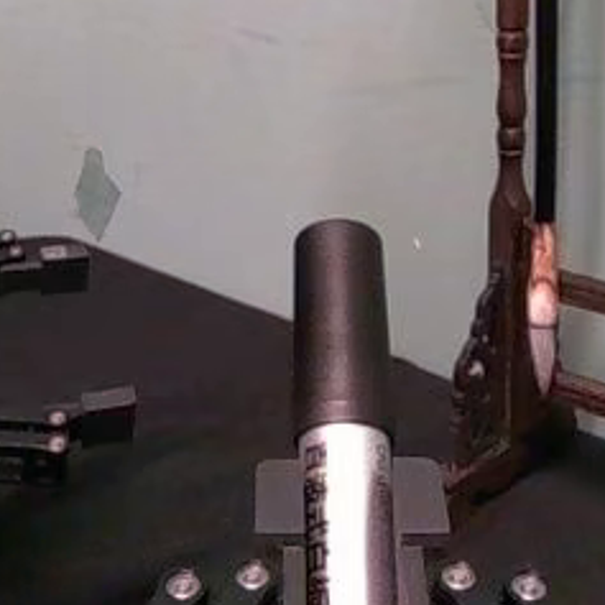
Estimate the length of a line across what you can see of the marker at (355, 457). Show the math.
Physical size ~ 1.4 cm
Endpoints: (298, 459), (390, 456)
Size in pixels = sqrt((390 - 298)**2 + (459 - 456)**2) = 92 px
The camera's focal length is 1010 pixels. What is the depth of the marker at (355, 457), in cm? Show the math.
Depth = focal length * physical size / size in pixels = 1010 * 1.4 / 92 = 15.4 cm
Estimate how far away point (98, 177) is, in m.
0.80
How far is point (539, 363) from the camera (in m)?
0.42
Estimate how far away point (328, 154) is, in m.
0.60
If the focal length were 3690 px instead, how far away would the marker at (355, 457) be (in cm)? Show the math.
Depth = focal length * physical size / size in pixels = 3690 * 1.4 / 92 = 56.2 cm
